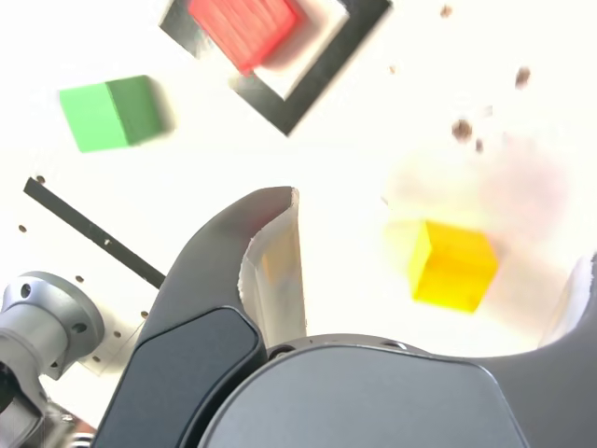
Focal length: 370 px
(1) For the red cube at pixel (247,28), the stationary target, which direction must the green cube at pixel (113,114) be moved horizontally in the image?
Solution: right
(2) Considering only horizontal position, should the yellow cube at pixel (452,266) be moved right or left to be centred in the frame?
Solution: left
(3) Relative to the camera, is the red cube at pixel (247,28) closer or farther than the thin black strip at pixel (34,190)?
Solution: closer
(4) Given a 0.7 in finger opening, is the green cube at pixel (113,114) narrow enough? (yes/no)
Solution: no
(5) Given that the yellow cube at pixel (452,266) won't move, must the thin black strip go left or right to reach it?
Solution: right
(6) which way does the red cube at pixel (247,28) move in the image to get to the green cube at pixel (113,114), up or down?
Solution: down
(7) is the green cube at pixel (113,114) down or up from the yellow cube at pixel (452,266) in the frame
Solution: up
